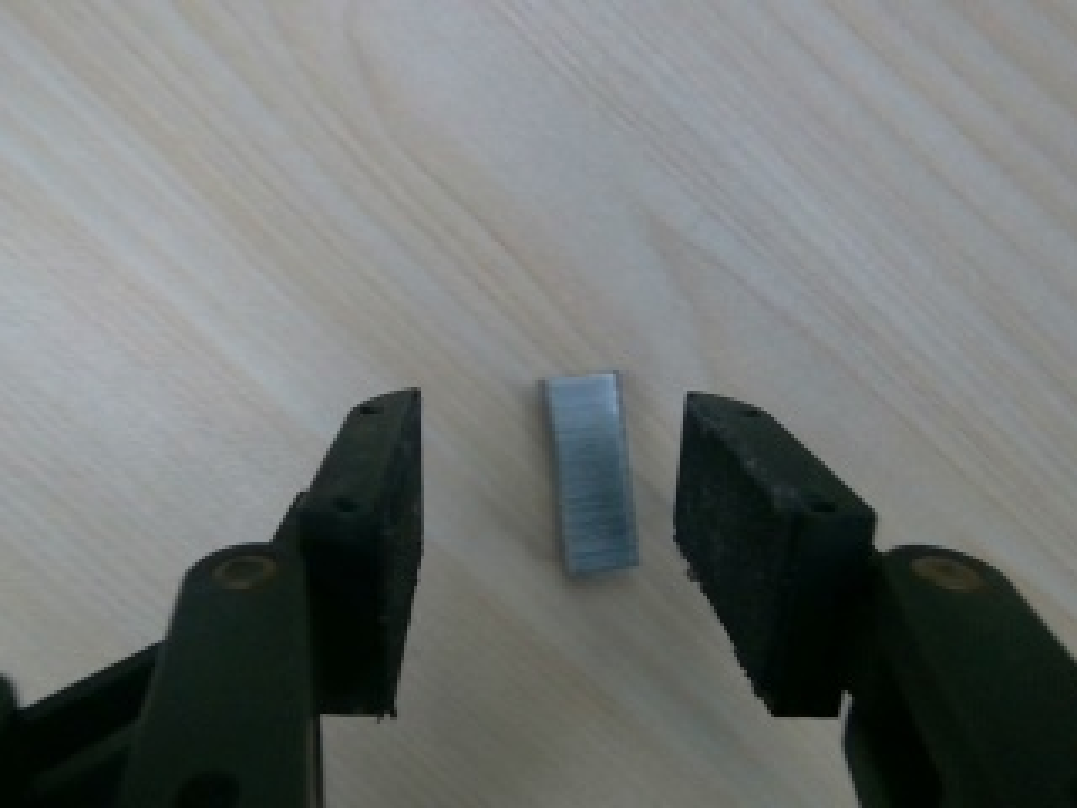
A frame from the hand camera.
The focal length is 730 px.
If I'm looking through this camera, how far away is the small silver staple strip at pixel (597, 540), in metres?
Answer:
Roughly 0.127 m from the viewpoint.
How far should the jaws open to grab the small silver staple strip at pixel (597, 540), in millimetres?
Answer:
Roughly 12 mm.
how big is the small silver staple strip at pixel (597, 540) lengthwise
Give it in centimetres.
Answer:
Probably 3.4 cm.
